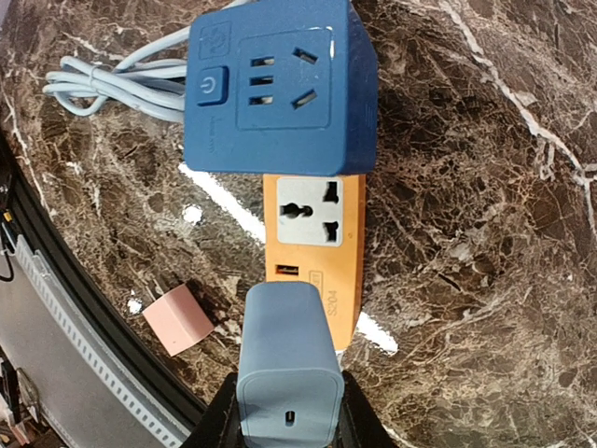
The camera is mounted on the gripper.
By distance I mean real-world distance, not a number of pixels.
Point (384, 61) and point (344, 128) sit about 4.1 inches from each other.
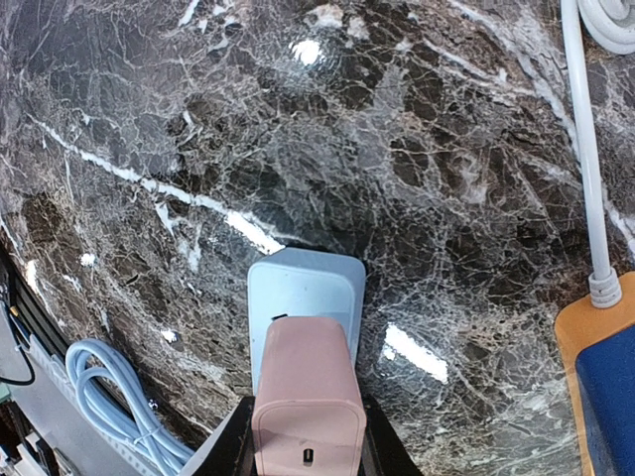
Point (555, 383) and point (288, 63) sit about 7.5 inches from each other.
